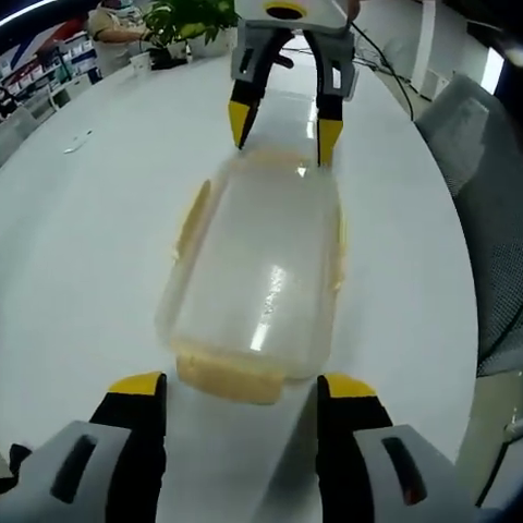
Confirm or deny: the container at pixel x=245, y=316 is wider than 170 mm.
No.
